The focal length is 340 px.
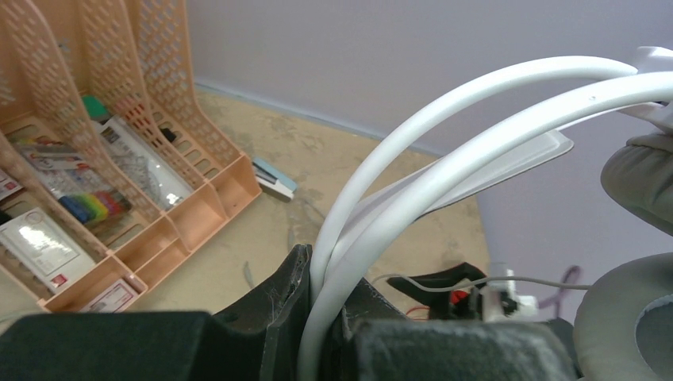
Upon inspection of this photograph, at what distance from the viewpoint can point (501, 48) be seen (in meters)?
0.67

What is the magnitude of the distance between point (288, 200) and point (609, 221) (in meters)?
0.67

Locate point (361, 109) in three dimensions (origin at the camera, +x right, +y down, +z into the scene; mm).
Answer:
(47, -199, 812)

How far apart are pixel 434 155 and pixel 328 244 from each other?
929 mm

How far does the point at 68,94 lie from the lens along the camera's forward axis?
398mm

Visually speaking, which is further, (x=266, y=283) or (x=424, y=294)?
(x=424, y=294)

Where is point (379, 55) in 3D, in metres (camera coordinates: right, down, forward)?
(0.075, -0.272, 0.668)

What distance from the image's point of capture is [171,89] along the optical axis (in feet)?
1.86

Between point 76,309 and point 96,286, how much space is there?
3.5 cm

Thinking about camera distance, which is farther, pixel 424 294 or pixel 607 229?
pixel 607 229

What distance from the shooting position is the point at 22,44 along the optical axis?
379mm

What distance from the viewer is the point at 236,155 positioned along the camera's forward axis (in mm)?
582

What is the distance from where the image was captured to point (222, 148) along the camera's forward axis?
0.59m

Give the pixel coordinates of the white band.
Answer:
(444, 135)

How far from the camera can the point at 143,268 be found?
1.527 ft

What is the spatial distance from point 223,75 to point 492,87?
683mm

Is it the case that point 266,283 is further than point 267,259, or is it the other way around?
point 267,259

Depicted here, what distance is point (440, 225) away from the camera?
879mm
